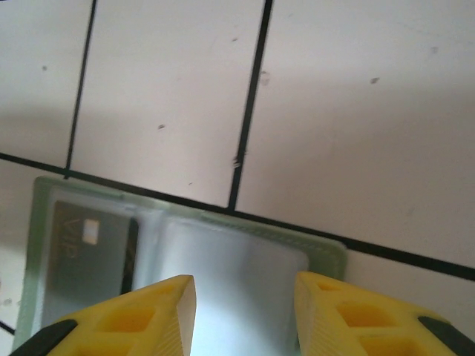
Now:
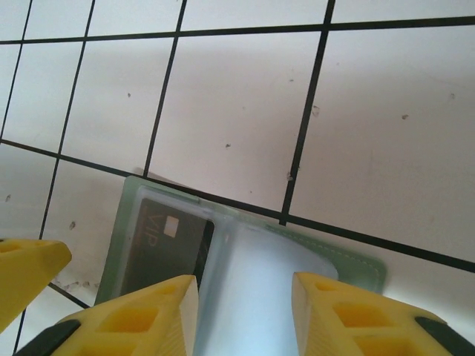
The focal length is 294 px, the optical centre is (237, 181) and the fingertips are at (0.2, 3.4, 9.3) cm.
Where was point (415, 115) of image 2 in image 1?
[388, 78]
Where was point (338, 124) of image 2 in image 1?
[293, 93]
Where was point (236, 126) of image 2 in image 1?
[171, 102]
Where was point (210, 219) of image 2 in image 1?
[134, 216]
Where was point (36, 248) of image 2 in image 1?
out of view
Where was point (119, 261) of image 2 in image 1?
[35, 278]
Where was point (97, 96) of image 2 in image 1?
[8, 71]
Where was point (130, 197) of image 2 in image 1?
[42, 202]
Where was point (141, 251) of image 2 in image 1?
[60, 265]
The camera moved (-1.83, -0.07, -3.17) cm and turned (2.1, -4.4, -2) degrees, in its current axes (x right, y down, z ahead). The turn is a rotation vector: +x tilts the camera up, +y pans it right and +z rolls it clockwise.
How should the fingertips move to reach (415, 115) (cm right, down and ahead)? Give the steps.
Match in image 1: (388, 78)
Lens distortion: small
Corrected for the turn = (388, 78) rotated by (-2.1, 4.4, 2) degrees = (419, 92)
Parallax in y = 92 - 115 = -23 px
Pixels from centre = 92 - 181 = -89 px
Depth = (focal length * move down - pixels from centre * move ahead) / parallax = (294 * (-0.07) - (-89) * (-3.17)) / (-23) = (-20.58 - 282.13) / (-23) = -302.71 / (-23) = 13.2 cm
Right of the camera = (x - centre x) * depth / focal length = (415 - 237) * 13.2 / 294 = 8.0 cm
Down from the camera = (y - centre y) * depth / focal length = (115 - 181) * 13.2 / 294 = -3.0 cm
From the fingertips = (right, down, depth) - fingertips = (8.0, -3.0, 13.2) - (0.2, 3.4, 9.3) = (7.8, -6.4, 3.9) cm
Would the fingertips close on that exact spot? no
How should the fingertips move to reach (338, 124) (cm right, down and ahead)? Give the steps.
Match in image 1: (293, 93)
Lens distortion: small
Corrected for the turn = (293, 93) rotated by (-2.1, 4.4, 2) degrees = (319, 106)
Parallax in x = 319 - 338 = -19 px
Pixels from centre = 319 - 237 = 82 px
Depth = (focal length * move right - pixels from centre * move ahead) / parallax = (294 * (-1.83) - 82 * (-3.17)) / (-19) = (-538.02 - (-259.94)) / (-19) = -278.08 / (-19) = 14.6 cm
Right of the camera = (x - centre x) * depth / focal length = (338 - 237) * 14.6 / 294 = 5.0 cm
Down from the camera = (y - centre y) * depth / focal length = (124 - 181) * 14.6 / 294 = -2.8 cm
From the fingertips = (right, down, depth) - fingertips = (5.0, -2.8, 14.6) - (0.2, 3.4, 9.3) = (4.8, -6.2, 5.3) cm
Would the fingertips close on that exact spot? no
